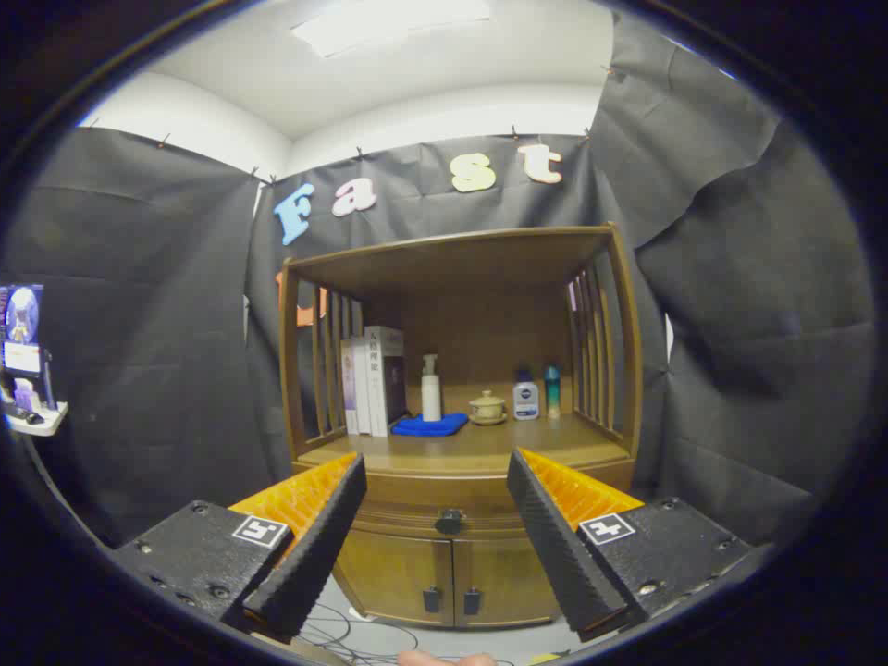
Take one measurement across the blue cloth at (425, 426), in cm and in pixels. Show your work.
True size: about 15.6 cm
Opposite edges: (392, 428), (464, 424)
Size in the image = sqrt((464 - 392)^2 + (428 - 424)^2) = 72 px
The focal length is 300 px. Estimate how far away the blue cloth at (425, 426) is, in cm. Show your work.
Depth = focal length * true size / size in the image = 300 * 15.6 / 72 = 65.0 cm
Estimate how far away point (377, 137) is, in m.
1.369
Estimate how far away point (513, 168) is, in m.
1.060
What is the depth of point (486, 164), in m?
1.086
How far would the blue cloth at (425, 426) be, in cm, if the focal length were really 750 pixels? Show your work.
Depth = focal length * true size / size in the image = 750 * 15.6 / 72 = 162.5 cm
